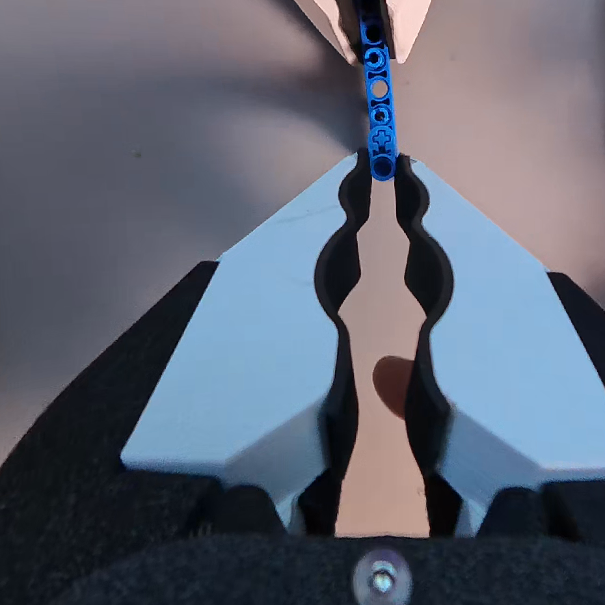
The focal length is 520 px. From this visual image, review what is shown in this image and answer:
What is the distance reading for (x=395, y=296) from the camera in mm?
181

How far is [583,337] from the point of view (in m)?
0.077

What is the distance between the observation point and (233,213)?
0.184m

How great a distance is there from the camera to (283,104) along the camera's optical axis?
0.548 feet

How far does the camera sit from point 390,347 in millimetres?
187

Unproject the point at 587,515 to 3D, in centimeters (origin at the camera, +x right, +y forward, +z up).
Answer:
(3.3, 5.9, -2.3)

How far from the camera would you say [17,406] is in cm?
22.9

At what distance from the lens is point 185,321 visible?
0.089m

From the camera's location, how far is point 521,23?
0.141 m

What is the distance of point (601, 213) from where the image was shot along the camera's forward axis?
155 millimetres

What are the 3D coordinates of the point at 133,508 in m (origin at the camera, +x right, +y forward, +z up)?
(-0.018, 0.068, -0.022)
